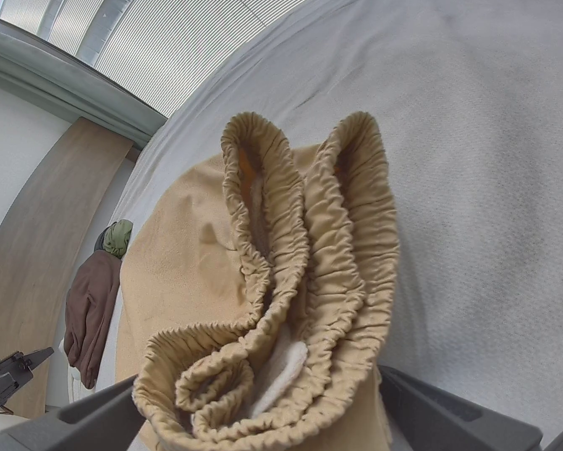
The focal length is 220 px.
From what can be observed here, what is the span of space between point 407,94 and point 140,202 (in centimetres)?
60.4

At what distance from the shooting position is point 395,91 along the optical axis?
130 mm

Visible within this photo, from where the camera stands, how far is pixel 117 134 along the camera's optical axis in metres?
1.116

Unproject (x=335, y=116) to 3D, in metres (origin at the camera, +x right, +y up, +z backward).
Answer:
(0.041, 0.083, -0.158)

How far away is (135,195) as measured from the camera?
59.4cm

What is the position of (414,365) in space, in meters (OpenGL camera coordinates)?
(0.050, -0.049, -0.063)

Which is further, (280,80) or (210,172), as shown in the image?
(280,80)

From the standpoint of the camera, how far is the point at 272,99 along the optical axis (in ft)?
0.817

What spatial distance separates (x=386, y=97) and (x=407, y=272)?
11.9 centimetres

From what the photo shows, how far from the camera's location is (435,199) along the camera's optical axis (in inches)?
3.44

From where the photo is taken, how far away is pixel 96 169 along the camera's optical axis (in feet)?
3.107

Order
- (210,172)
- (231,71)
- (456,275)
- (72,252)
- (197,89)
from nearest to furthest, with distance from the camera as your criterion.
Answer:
1. (456,275)
2. (210,172)
3. (231,71)
4. (72,252)
5. (197,89)

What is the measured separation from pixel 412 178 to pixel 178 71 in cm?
137.2

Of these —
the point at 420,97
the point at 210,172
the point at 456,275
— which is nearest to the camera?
the point at 456,275

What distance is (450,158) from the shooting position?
8.9 cm

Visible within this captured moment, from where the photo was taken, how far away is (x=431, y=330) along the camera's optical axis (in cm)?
6.6

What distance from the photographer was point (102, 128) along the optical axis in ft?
3.428

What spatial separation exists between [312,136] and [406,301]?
5.22 inches

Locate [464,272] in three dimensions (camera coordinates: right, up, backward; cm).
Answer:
(7.0, -1.5, -6.7)

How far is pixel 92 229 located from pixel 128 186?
274mm

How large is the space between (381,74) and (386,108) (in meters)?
0.045

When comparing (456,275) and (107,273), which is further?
(107,273)

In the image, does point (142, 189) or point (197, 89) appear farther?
point (197, 89)
